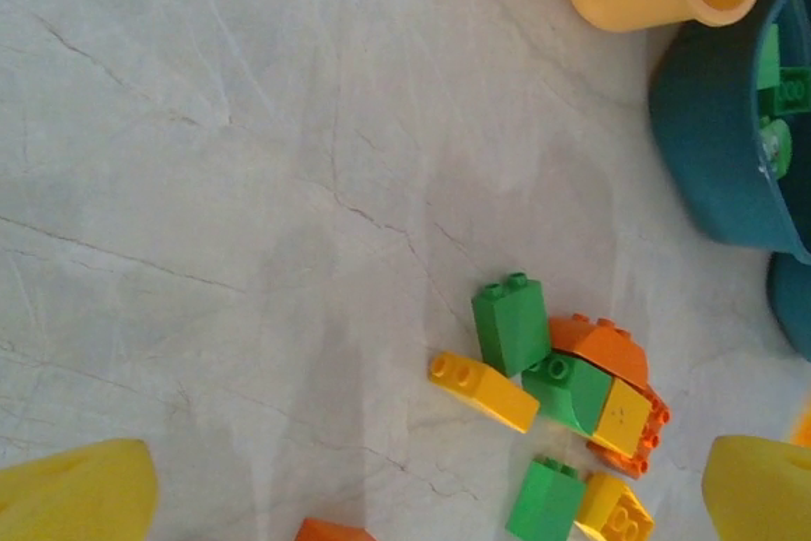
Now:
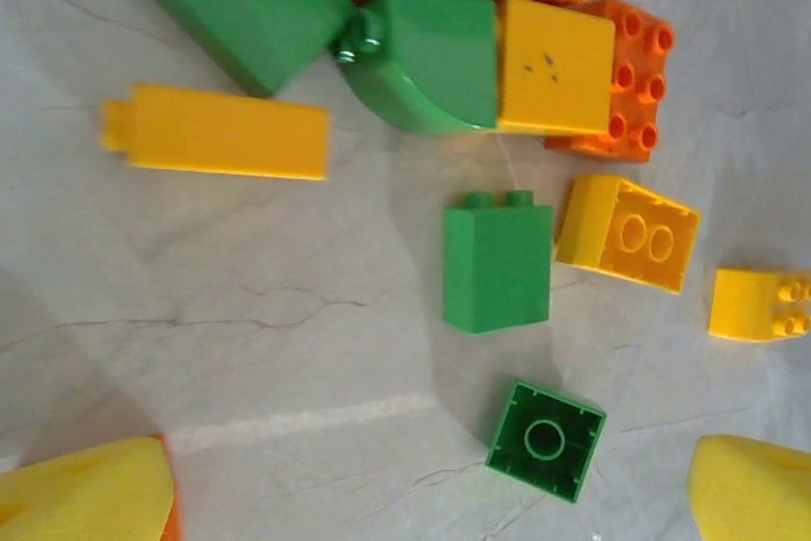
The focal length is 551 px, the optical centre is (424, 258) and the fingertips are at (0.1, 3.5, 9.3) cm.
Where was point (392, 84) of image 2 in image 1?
[558, 395]
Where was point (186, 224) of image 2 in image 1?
[432, 418]
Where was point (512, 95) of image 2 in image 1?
[602, 423]
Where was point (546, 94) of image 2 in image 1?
[615, 428]
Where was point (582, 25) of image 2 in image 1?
[639, 401]
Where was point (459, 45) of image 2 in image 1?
[592, 392]
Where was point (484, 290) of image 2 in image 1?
[543, 519]
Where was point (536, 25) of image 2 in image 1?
[622, 394]
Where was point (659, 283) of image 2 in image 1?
out of view
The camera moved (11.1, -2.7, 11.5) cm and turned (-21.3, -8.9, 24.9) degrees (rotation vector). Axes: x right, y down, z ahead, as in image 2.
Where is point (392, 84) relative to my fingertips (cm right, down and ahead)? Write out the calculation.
In image 1: (558, 395)
Lens distortion: small
Without the rotation = (558, 395) rotated by (21.3, 8.9, -24.9) degrees = (654, 103)
Disparity in x = 654 − 392 = 262 px
Pixels from centre = 654 − 424 = 230 px
Depth = (focal length × move right − pixels from centre × move ahead) / disparity = (551 × 11.1 − 230 × 11.5) / 262 = (6116.1 − 2645) / 262 = 3471.1 / 262 = 13.2 cm
Right of the camera = (x − centre x) × depth / focal length = (392 − 424) × 13.2 / 551 = -0.8 cm
Down from the camera = (y − centre y) × depth / focal length = (84 − 258) × 13.2 / 551 = -4.2 cm
From the fingertips = (right, down, depth) − fingertips = (-0.8, -4.2, 13.2) − (0.1, 3.5, 9.3) = (-0.9, -7.7, 3.9) cm
Between the fingers? no
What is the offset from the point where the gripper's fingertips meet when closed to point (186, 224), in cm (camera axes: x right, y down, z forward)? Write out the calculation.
In image 1: (432, 418)
Lens distortion: small
Without the rotation = (432, 418) rotated by (21.3, 8.9, -24.9) degrees = (537, 179)
Disparity in x = 537 − 186 = 351 px
Pixels from centre = 537 − 424 = 113 px
Depth = (focal length × move right − pixels from centre × move ahead) / disparity = (551 × 11.1 − 113 × 11.5) / 351 = (6116.1 − 1299.5) / 351 = 4816.6 / 351 = 13.7 cm
Right of the camera = (x − centre x) × depth / focal length = (186 − 424) × 13.7 / 551 = -5.9 cm
Down from the camera = (y − centre y) × depth / focal length = (224 − 258) × 13.7 / 551 = -0.8 cm
From the fingertips = (right, down, depth) − fingertips = (-5.9, -0.8, 13.7) − (0.1, 3.5, 9.3) = (-6.0, -4.3, 4.4) cm
Between the fingers? no
